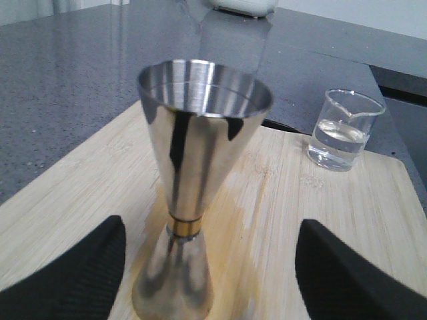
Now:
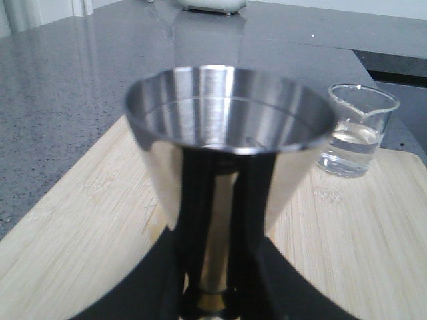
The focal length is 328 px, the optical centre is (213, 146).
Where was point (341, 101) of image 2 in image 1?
[336, 102]
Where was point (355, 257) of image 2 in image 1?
hidden
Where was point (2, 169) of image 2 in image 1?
[39, 127]
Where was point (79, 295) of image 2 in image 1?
[95, 223]
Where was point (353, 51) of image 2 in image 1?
[369, 66]
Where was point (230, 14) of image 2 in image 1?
[257, 18]
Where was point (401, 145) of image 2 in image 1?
[393, 153]
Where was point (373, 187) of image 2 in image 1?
[354, 181]
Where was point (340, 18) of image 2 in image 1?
[364, 33]
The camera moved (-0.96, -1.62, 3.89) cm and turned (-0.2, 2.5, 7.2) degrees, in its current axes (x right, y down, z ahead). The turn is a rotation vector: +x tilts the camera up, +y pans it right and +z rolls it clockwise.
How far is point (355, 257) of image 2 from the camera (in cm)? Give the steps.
Match in image 1: hidden, so can't triangulate
Depth ≈ 19.3 cm
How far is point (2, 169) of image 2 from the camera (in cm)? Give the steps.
Match in image 1: (39, 127)
Lens distortion: small
Without the rotation = (39, 127) rotated by (0.2, -2.5, -7.2) degrees = (19, 149)
Parallax in y = 149 − 169 = -20 px
Pixels from centre = 149 − 146 = 3 px
Depth = (focal length × move down − pixels from centre × move ahead) ÷ parallax = (328 × (-1.62) − 3 × 3.89) ÷ (-20) = (-531.36 − 11.67) ÷ (-20) = -543.03 ÷ (-20) = 27.2 cm
